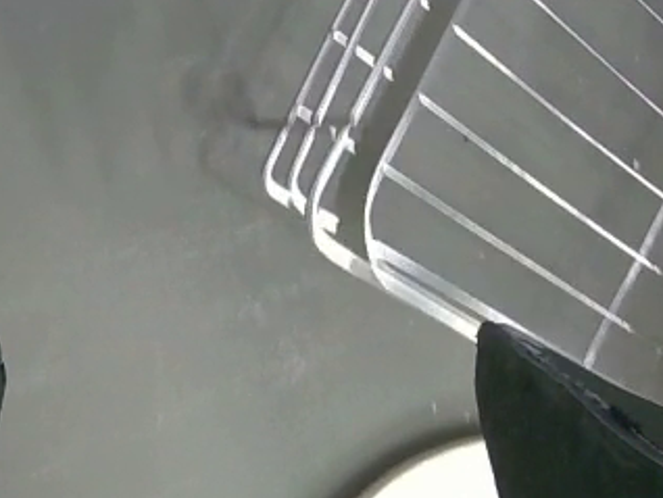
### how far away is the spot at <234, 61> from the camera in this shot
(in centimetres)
29.5 centimetres

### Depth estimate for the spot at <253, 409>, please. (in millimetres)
333 millimetres

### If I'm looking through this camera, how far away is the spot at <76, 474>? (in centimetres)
29.9 centimetres

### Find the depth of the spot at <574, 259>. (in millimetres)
409 millimetres

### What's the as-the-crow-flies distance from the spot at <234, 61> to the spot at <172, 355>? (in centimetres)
11.3 centimetres

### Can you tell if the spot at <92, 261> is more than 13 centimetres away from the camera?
yes

